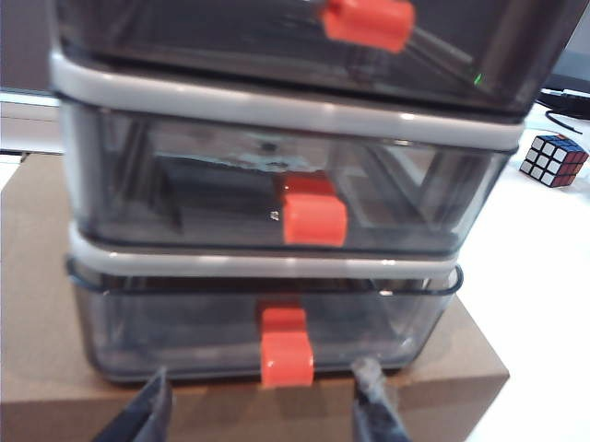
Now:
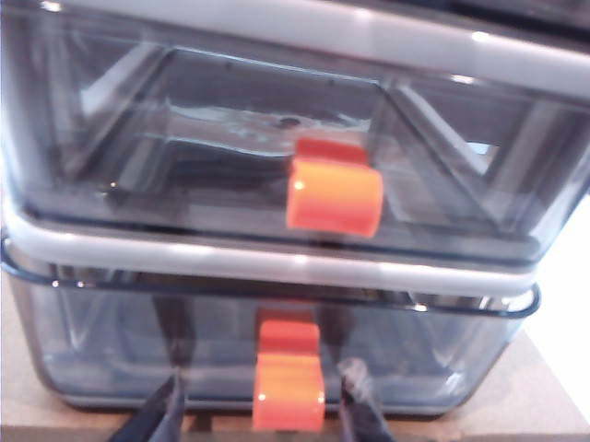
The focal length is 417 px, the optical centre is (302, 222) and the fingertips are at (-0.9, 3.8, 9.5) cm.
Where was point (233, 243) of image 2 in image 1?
[243, 253]
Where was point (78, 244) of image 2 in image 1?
[131, 259]
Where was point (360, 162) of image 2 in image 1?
[330, 193]
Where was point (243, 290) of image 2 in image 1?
[247, 288]
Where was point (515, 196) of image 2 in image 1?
[441, 206]
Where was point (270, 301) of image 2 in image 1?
[268, 294]
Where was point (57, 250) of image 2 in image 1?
[114, 266]
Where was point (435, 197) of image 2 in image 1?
[386, 207]
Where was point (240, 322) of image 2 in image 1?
[246, 311]
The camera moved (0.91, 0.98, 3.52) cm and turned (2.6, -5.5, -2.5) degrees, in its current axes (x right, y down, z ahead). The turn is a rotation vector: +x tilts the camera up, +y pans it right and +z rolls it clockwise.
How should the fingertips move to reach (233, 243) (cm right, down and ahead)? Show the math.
Same point in image 1: (243, 253)
Lens distortion: small
Without the rotation = (243, 253) rotated by (-2.6, 5.5, 2.5) degrees = (282, 270)
Parallax in x = 282 - 233 = 49 px
Pixels from centre = 282 - 302 = -20 px
Depth = (focal length * move right - pixels from centre * move ahead) / parallax = (417 * 0.91 - (-20) * 3.52) / 49 = (379.47 - (-70.4)) / 49 = 449.87 / 49 = 9.2 cm
Right of the camera = (x - centre x) * depth / focal length = (233 - 302) * 9.2 / 417 = -1.5 cm
Down from the camera = (y - centre y) * depth / focal length = (243 - 222) * 9.2 / 417 = 0.5 cm
Offset = (right, down, depth) - fingertips = (-1.5, 0.5, 9.2) - (-0.9, 3.8, 9.5) = (-0.6, -3.3, -0.3) cm
Is that point where the fingertips would close? no
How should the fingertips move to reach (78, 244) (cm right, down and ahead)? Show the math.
Same point in image 1: (131, 259)
Lens distortion: small
Without the rotation = (131, 259) rotated by (-2.6, 5.5, 2.5) degrees = (174, 270)
Parallax in x = 174 - 78 = 96 px
Pixels from centre = 174 - 302 = -128 px
Depth = (focal length * move right - pixels from centre * move ahead) / parallax = (417 * 0.91 - (-128) * 3.52) / 96 = (379.47 - (-450.56)) / 96 = 830.03 / 96 = 8.6 cm
Right of the camera = (x - centre x) * depth / focal length = (78 - 302) * 8.6 / 417 = -4.6 cm
Down from the camera = (y - centre y) * depth / focal length = (244 - 222) * 8.6 / 417 = 0.5 cm
Offset = (right, down, depth) - fingertips = (-4.6, 0.5, 8.6) - (-0.9, 3.8, 9.5) = (-3.7, -3.3, -0.9) cm
Is that point where the fingertips would close? no
